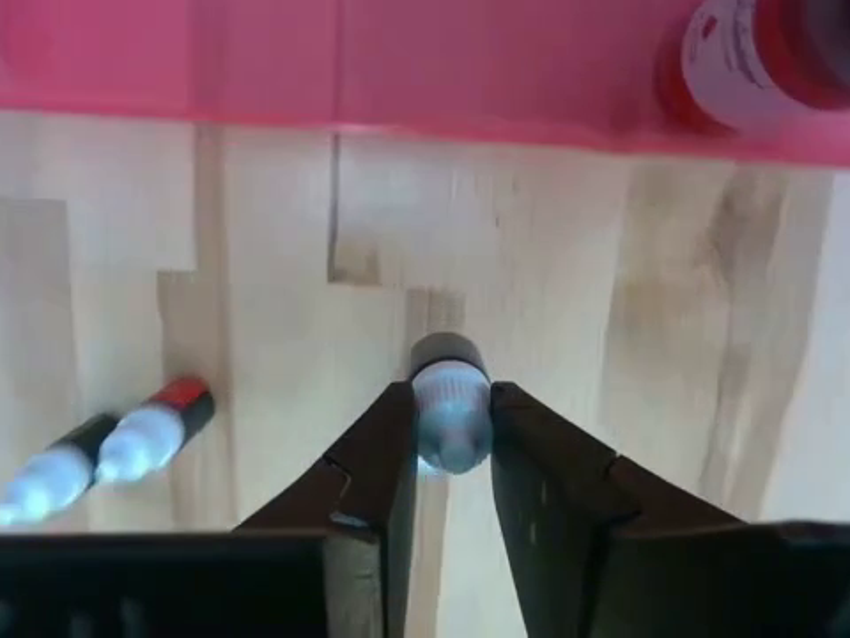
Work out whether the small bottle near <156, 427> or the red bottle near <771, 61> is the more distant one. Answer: That's the small bottle.
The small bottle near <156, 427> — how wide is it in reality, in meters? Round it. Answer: Maybe 0.02 meters.
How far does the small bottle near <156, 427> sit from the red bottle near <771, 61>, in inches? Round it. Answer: 7 inches
